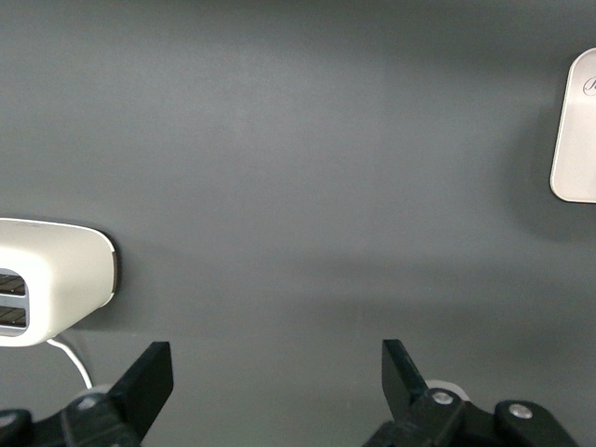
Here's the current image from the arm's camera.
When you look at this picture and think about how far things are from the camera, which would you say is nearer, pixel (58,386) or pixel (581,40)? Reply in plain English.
Pixel (581,40), by the look of it.

